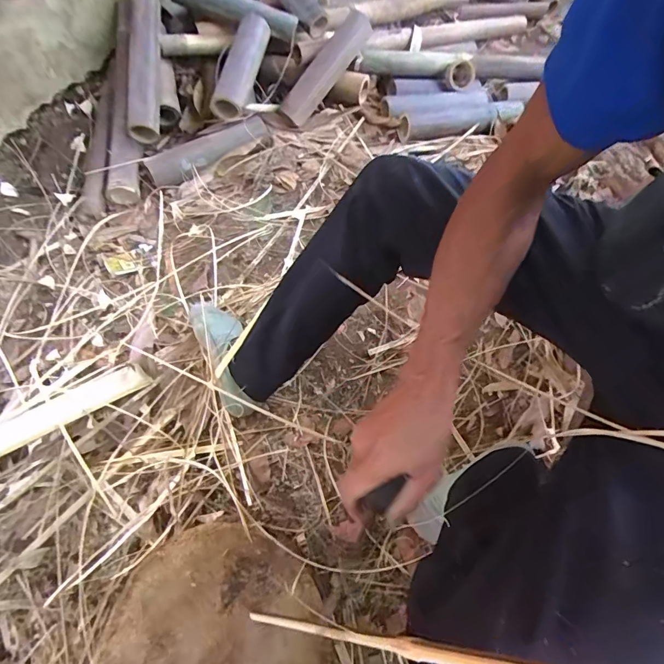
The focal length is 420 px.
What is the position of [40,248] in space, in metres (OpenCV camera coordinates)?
(-0.639, -0.183, 0.912)

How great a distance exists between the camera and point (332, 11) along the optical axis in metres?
1.211

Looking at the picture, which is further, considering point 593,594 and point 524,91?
point 524,91

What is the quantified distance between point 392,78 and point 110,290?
956 millimetres

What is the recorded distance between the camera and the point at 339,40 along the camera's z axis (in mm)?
1133

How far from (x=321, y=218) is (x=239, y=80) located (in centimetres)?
47.8

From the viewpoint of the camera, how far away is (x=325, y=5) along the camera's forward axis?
119.8 centimetres

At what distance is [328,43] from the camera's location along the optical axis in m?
1.137

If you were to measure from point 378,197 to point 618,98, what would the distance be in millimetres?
314

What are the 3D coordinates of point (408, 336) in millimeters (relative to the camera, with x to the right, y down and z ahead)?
(157, 10, 856)

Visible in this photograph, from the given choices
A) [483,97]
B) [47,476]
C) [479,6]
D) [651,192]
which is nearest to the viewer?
[651,192]

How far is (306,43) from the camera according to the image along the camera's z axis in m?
1.133

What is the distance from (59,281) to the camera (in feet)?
2.904

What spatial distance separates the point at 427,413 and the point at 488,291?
0.128 metres

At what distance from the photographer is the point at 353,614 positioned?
627mm

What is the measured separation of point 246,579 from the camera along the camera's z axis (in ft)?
1.607

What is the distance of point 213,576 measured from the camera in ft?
1.592

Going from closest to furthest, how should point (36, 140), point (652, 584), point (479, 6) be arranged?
1. point (652, 584)
2. point (36, 140)
3. point (479, 6)

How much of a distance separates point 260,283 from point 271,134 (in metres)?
0.467

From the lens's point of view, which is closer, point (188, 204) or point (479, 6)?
point (188, 204)

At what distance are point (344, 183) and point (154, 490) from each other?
2.634 feet

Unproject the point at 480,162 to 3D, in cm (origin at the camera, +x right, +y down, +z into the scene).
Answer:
(40.1, -45.9, 112.5)

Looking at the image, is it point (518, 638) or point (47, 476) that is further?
point (47, 476)
